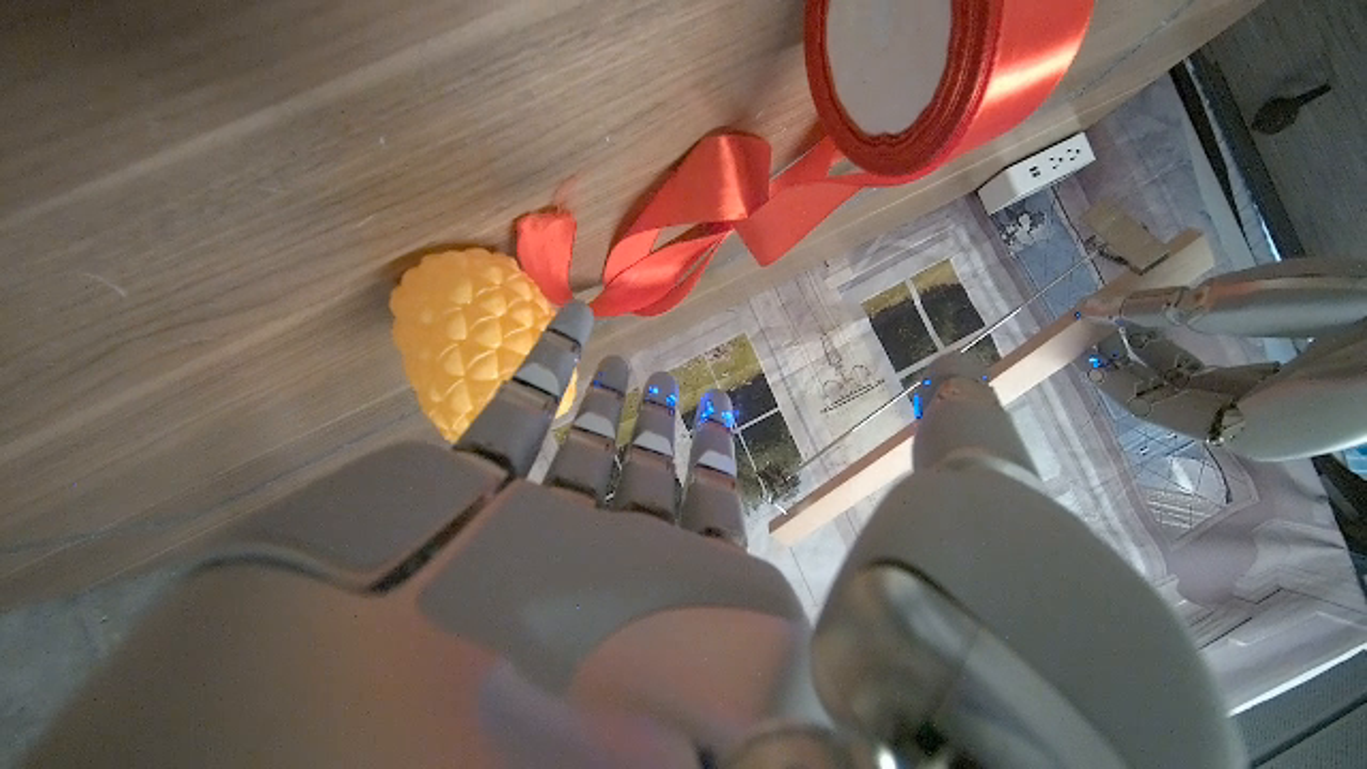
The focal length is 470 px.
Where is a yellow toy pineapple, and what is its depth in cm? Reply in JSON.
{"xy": [473, 310], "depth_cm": 23.4}
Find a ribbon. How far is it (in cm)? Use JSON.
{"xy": [1013, 35], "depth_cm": 13.6}
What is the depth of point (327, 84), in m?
0.14
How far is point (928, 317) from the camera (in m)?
0.78
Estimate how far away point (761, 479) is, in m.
0.75
